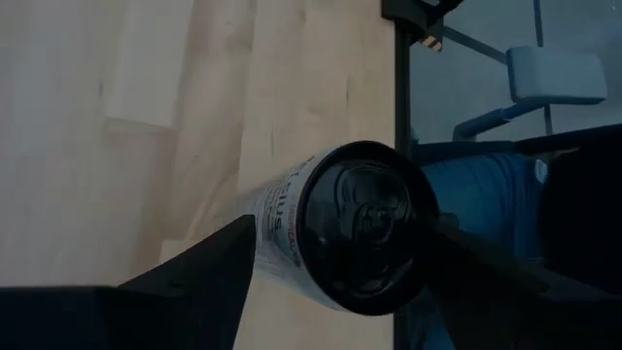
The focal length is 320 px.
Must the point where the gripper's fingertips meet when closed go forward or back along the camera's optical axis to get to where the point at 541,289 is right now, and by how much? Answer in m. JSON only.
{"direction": "back", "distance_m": 0.048}

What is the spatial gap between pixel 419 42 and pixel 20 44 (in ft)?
1.054

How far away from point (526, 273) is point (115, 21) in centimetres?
26.5

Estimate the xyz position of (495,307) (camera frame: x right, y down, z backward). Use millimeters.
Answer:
(41, 29, -70)

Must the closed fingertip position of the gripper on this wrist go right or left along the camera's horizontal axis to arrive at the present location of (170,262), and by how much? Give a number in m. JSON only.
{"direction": "left", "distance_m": 0.041}

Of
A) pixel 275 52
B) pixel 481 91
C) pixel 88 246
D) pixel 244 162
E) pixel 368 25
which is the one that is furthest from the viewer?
pixel 481 91

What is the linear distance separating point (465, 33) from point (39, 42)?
1.732 metres

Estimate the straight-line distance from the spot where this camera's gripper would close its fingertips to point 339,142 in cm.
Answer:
16.8

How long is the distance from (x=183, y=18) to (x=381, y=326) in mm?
289

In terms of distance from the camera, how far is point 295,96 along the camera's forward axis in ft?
0.850

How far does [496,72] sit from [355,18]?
157.9 centimetres

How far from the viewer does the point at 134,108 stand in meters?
0.210

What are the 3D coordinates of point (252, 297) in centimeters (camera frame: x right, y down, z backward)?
(-4.4, 8.6, -22.5)

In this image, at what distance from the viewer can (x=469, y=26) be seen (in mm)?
1553

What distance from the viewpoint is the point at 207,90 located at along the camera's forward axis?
0.231m

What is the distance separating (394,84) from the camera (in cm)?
30.2

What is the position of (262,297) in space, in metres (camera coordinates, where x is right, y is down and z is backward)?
(-0.036, 0.087, -0.228)

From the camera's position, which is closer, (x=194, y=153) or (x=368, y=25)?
(x=194, y=153)

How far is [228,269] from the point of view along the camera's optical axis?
0.246 feet

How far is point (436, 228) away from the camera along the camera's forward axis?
0.315 ft

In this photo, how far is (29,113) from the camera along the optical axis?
0.188 m

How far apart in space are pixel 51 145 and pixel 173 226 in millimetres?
87

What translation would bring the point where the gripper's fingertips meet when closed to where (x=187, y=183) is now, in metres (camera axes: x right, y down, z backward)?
(-0.097, -0.016, -0.108)

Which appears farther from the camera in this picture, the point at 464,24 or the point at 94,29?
the point at 464,24

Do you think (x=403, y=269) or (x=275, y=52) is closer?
(x=403, y=269)

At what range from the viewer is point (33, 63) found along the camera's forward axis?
7.54 inches

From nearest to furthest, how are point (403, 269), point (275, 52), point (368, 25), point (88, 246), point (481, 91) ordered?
point (403, 269)
point (88, 246)
point (275, 52)
point (368, 25)
point (481, 91)
